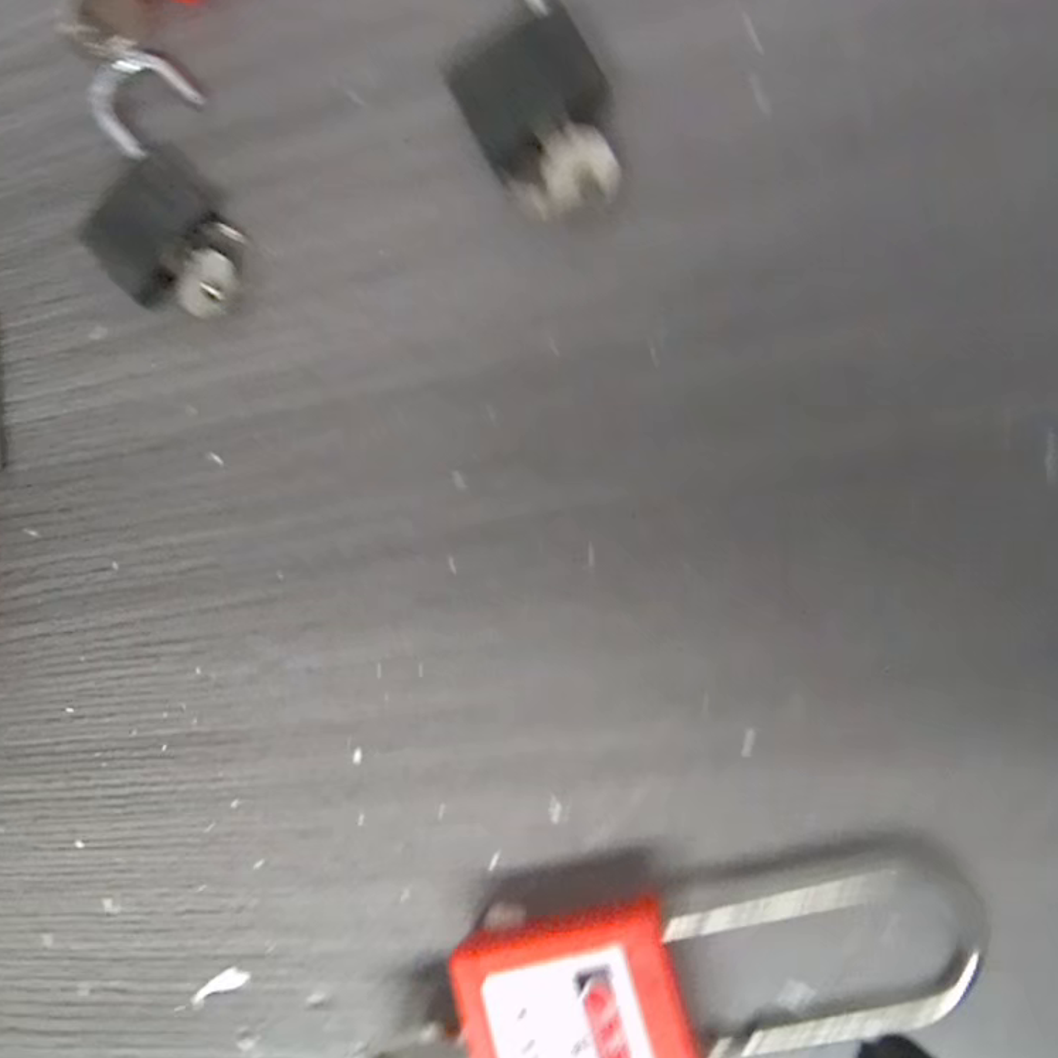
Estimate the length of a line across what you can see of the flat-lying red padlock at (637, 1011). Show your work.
True size ~ 13.2 cm
Opposite edges: (376, 1051), (981, 960)
Apparent size = sqrt((981 - 376)**2 + (1051 - 960)**2) = 612 px
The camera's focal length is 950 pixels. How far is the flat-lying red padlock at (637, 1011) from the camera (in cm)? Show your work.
Depth = focal length * true size / apparent size = 950 * 13.2 / 612 = 20.5 cm
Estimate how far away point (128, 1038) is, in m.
0.250
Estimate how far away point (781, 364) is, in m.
0.214
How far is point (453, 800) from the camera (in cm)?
22.9
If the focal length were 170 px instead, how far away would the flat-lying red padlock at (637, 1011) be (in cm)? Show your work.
Depth = focal length * true size / apparent size = 170 * 13.2 / 612 = 3.7 cm
